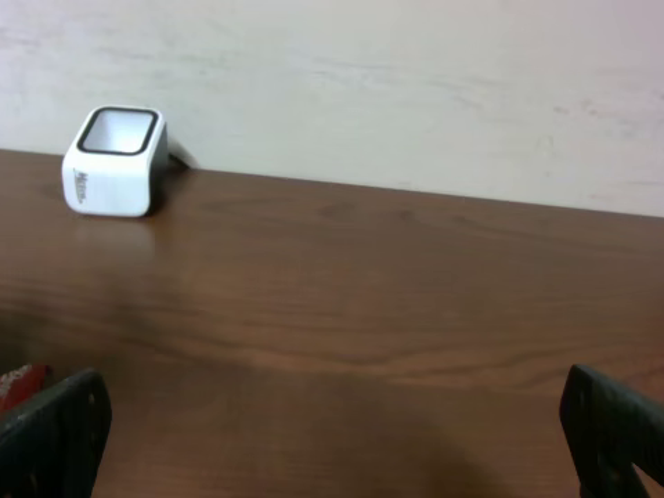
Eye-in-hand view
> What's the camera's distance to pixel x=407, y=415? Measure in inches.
Around 11.5 inches
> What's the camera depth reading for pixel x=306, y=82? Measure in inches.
Around 21.4 inches
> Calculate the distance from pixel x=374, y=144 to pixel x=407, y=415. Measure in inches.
Around 14.8 inches
